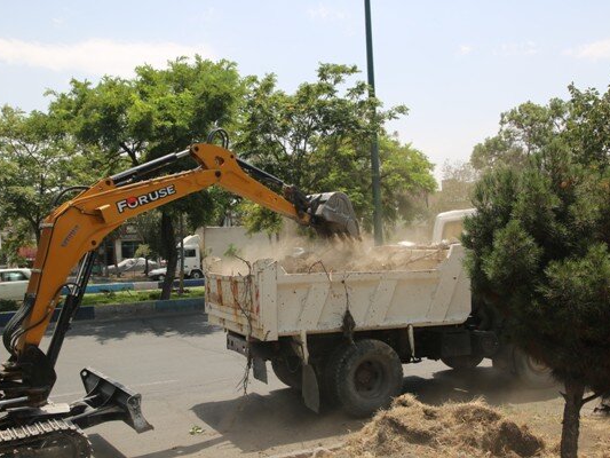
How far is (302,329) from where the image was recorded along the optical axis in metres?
7.24

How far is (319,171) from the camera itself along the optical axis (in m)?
17.5

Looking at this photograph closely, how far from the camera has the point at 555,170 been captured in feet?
14.7

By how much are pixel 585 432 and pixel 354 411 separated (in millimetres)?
2455

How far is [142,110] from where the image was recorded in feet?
55.6

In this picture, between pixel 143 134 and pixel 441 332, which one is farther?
pixel 143 134

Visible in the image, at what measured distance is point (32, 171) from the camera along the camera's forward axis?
2243 centimetres

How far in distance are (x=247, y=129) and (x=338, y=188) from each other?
10.2ft

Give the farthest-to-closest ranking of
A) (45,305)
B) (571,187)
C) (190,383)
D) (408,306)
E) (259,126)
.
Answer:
(259,126), (190,383), (408,306), (45,305), (571,187)

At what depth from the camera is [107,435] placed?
7.15m

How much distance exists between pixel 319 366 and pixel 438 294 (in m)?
1.76

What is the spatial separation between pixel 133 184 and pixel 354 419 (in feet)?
12.1

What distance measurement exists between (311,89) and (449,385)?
9822 millimetres

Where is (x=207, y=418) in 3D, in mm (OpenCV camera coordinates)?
(-1177, 2291, 7724)

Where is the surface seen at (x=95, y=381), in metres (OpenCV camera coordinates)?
(-2.35, 1.71, 7.13)

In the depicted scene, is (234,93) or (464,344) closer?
(464,344)

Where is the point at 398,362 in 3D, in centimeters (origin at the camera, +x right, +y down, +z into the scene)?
(113, 161, 777)

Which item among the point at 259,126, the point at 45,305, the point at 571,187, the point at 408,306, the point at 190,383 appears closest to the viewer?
the point at 571,187

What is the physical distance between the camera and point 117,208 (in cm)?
675

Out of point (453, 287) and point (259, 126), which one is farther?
point (259, 126)

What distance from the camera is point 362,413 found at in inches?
292

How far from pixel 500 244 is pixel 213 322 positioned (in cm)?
514

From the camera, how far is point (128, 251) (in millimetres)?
63837
